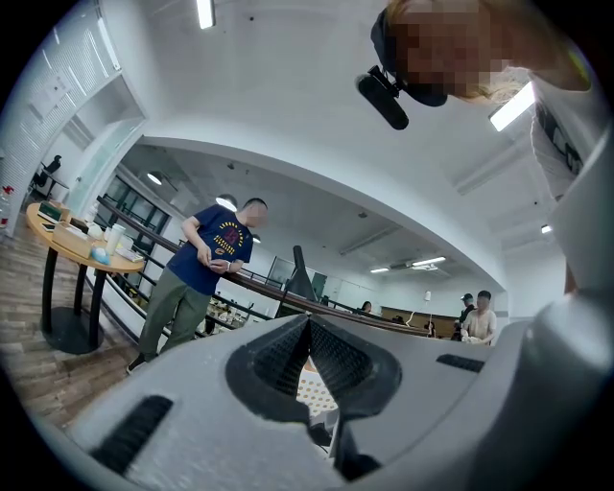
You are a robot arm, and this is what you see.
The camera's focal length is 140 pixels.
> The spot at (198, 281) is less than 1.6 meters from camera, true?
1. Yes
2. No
1
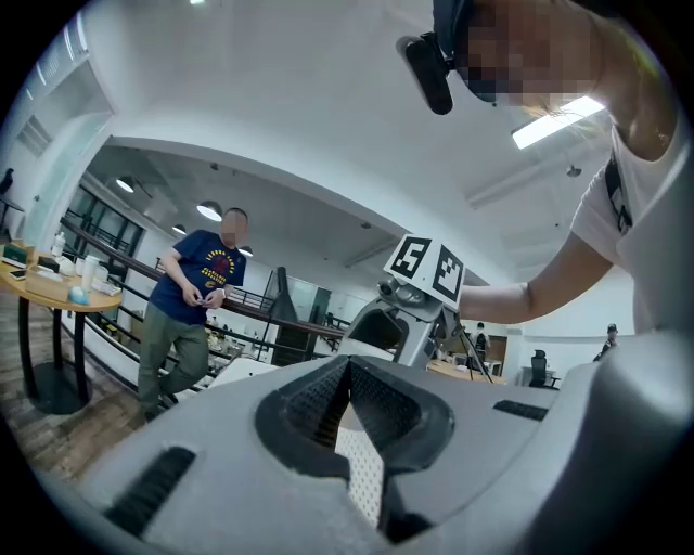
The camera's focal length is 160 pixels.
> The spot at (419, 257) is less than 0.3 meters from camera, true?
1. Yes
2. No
1
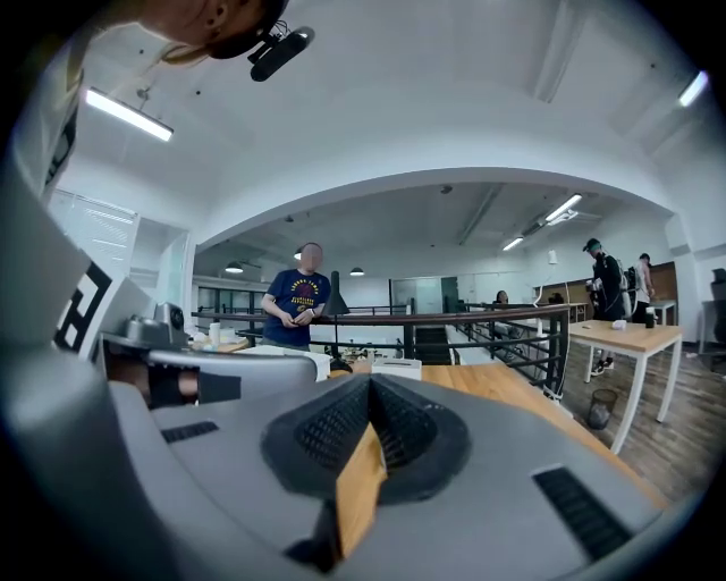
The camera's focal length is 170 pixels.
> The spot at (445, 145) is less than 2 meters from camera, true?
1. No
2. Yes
2
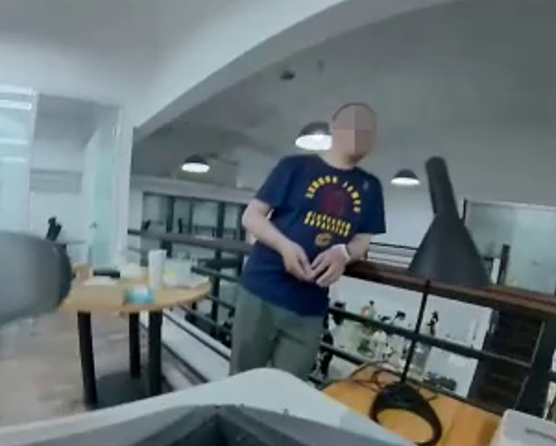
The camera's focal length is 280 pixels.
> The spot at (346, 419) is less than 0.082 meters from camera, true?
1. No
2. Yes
1
